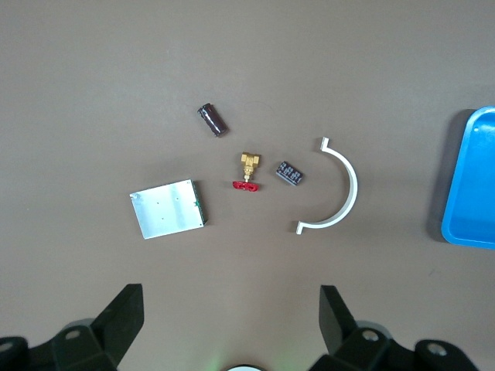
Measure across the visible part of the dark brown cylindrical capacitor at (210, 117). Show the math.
Actual size ≈ 6.4 cm
Opposite edges: (202, 106), (223, 133)
Apparent size = √((223 − 202)² + (133 − 106)²) = 34 px
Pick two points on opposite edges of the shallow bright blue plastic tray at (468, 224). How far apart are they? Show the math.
Actual size ≈ 23.9 cm
Opposite edges: (468, 120), (468, 245)
Apparent size = 245 − 120 = 125 px
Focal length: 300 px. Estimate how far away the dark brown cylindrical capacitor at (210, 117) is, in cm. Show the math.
Distance = focal length × actual size ÷ apparent size = 300 × 6.4 ÷ 34 = 56.5 cm
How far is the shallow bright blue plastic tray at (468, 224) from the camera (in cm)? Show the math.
Distance = focal length × actual size ÷ apparent size = 300 × 23.9 ÷ 125 = 57.4 cm
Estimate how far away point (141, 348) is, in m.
0.70
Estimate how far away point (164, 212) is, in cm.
60.0
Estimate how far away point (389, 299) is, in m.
0.64
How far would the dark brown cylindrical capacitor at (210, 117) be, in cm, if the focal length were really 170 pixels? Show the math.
Distance = focal length × actual size ÷ apparent size = 170 × 6.4 ÷ 34 = 32.0 cm
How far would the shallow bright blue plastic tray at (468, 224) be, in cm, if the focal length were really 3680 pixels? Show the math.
Distance = focal length × actual size ÷ apparent size = 3680 × 23.9 ÷ 125 = 703.6 cm
